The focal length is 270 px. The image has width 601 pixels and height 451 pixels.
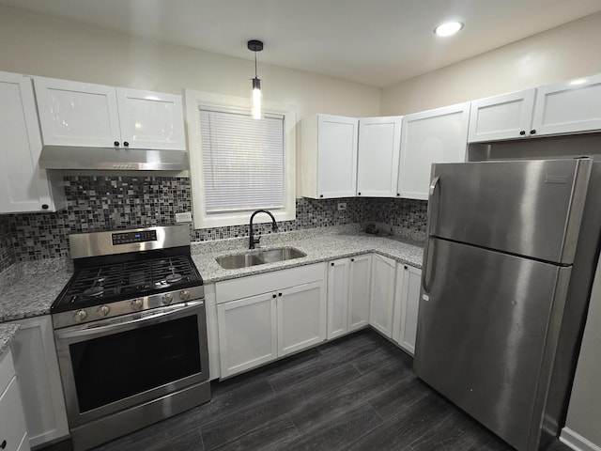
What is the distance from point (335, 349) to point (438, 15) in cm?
267

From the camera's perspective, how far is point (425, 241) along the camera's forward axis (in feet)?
6.36

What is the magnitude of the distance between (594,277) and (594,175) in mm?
554

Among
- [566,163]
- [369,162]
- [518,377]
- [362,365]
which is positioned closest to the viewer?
[566,163]

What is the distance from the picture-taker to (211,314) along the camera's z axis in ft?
6.32

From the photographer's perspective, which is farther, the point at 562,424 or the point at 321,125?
the point at 321,125

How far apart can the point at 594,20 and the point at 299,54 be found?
1941mm

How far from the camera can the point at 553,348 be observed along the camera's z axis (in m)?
1.41

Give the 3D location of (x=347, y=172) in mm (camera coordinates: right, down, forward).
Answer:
(482, -539, 2760)

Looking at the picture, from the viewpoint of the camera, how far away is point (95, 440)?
1620mm

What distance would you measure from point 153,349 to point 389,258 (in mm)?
1942

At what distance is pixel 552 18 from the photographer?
68.3 inches

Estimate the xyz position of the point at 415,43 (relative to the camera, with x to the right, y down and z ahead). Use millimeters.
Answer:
(880, -1390, 2076)

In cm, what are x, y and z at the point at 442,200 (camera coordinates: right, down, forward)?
(95, -17, 182)

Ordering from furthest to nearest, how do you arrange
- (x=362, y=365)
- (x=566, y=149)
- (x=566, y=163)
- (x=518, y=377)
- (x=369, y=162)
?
(x=369, y=162) > (x=362, y=365) > (x=566, y=149) > (x=518, y=377) > (x=566, y=163)

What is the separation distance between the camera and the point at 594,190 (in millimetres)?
1351

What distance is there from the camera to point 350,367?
2.30 metres

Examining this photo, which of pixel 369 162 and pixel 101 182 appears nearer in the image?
pixel 101 182

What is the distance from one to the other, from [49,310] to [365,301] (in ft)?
7.76

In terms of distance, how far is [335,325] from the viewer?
8.34 feet

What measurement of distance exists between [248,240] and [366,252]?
3.72ft

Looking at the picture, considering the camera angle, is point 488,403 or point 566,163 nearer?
point 566,163

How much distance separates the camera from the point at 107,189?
2.03 meters
